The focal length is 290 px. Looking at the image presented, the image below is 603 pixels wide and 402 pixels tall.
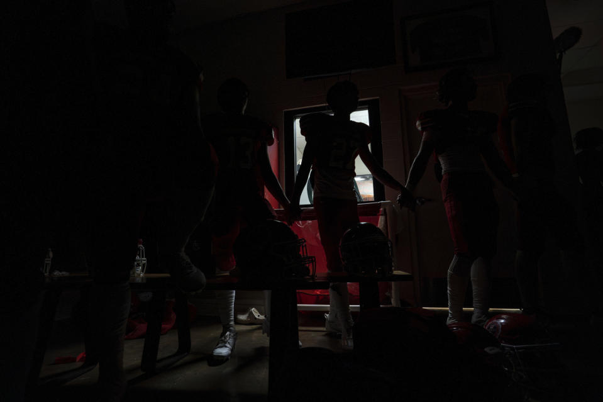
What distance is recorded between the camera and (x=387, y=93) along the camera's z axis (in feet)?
11.4

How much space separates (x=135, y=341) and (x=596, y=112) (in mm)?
7639

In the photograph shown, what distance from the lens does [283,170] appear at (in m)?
3.74

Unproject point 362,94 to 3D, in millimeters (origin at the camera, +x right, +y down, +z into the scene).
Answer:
(766, -1335, 3592)

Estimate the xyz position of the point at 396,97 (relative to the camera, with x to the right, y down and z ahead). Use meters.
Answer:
(1.14, -1.24, 3.43)

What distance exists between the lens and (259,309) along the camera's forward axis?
3.26 meters

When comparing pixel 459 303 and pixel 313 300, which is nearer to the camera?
pixel 459 303

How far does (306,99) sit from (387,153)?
50.3 inches

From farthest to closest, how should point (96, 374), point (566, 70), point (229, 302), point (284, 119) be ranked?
point (566, 70), point (284, 119), point (229, 302), point (96, 374)

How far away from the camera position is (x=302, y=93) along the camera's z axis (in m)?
3.77

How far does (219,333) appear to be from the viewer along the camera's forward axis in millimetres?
2551

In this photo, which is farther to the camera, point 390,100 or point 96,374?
point 390,100

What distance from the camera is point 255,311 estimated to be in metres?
2.95

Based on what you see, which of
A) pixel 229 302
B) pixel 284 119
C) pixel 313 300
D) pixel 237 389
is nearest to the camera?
pixel 237 389

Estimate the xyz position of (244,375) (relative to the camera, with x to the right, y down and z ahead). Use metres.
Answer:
(-0.31, 0.95, 1.56)

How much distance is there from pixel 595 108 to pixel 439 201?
4.48 metres

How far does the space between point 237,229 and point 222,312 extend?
659mm

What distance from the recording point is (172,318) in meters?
2.74

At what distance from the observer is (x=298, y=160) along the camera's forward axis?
15.6ft

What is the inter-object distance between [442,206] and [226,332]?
256cm

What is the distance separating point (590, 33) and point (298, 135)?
4.25 meters

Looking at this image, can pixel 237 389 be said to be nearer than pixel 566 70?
Yes

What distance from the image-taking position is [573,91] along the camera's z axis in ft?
16.5
